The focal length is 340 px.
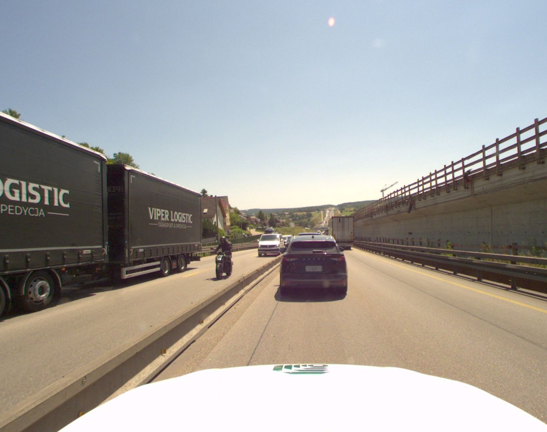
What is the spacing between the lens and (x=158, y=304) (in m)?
8.15

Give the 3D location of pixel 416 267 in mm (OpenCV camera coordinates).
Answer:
(7002, 2483, 15793)

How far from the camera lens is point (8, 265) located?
7.01m

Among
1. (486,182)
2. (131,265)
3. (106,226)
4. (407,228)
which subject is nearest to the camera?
(106,226)

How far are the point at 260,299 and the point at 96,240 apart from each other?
16.5ft

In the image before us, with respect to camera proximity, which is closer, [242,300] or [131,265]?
[242,300]

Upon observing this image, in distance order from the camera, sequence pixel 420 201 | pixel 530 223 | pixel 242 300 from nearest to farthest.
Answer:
pixel 242 300, pixel 530 223, pixel 420 201

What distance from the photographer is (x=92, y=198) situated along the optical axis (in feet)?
31.7

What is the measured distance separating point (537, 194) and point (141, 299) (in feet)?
51.0

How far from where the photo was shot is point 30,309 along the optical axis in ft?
24.5

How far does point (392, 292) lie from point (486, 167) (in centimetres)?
1092

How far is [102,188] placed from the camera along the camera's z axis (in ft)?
33.8

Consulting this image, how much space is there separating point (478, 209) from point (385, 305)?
15279 mm

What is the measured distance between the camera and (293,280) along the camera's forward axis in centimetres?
814

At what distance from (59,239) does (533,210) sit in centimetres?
1755

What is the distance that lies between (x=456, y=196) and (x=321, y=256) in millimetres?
15099

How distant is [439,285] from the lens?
383 inches

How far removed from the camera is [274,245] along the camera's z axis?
2877cm

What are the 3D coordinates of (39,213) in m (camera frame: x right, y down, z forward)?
(-5.11, -0.03, 7.84)

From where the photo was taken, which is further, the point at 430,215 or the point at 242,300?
the point at 430,215

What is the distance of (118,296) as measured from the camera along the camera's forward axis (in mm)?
9658

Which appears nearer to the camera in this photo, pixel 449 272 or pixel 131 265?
pixel 131 265

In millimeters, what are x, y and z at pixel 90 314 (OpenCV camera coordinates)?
(-3828, 2078, 7313)
